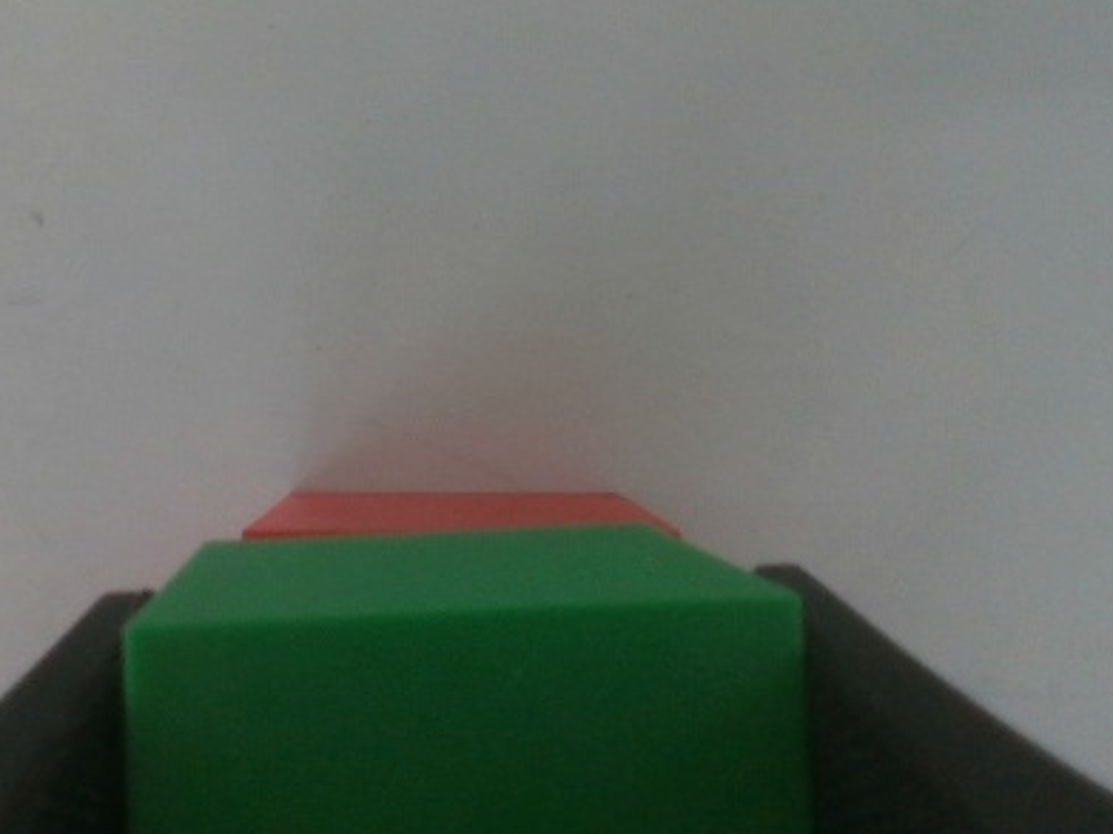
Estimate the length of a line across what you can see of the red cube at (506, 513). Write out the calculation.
True size ≈ 5.8 cm
Opposite edges: (260, 515), (653, 512)
Size in pixels = √((653 - 260)² + (515 - 512)²) = 393 px
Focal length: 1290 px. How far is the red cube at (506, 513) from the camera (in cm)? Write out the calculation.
Distance from the camera = focal length · true size / size in pixels = 1290 · 5.8 / 393 = 19.0 cm
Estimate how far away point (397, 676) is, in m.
0.103
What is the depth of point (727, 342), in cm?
19.1
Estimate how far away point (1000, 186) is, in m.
0.191
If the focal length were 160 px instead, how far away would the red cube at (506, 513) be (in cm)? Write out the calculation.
Distance from the camera = focal length · true size / size in pixels = 160 · 5.8 / 393 = 2.4 cm
